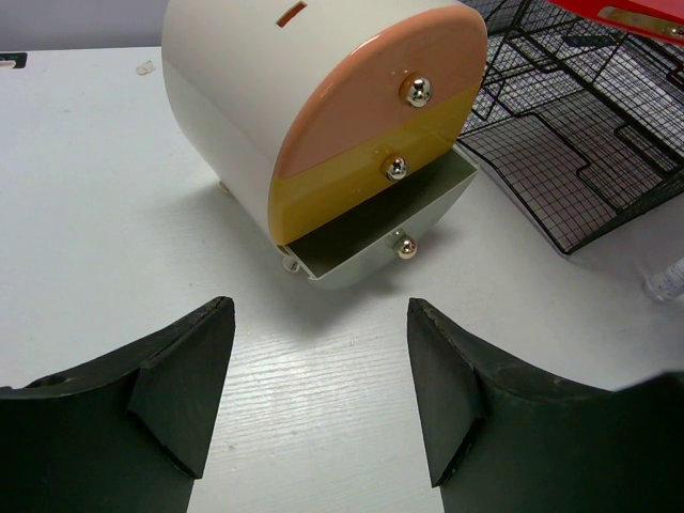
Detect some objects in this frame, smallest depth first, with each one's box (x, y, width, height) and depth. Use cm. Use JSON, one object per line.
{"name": "clear plastic bottle", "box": [643, 259, 41, 45], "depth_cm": 46.1}
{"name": "black wire basket", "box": [460, 0, 224, 254], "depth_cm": 63.0}

